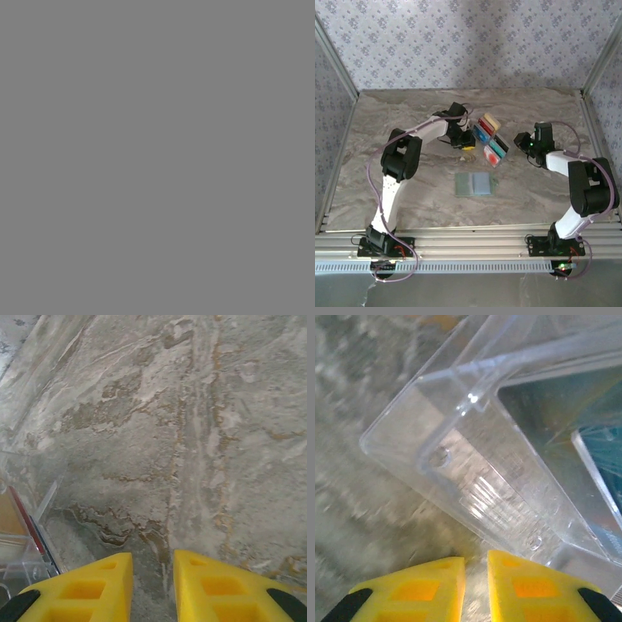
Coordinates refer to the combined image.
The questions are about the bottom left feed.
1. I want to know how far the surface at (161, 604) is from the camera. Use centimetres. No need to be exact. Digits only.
16
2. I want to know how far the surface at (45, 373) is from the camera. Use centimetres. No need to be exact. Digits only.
32
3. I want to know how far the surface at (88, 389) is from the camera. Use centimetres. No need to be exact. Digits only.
25
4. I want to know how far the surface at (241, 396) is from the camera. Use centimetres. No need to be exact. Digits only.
14
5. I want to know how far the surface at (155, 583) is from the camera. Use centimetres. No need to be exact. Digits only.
17
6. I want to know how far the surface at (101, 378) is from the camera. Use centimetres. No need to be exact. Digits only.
23
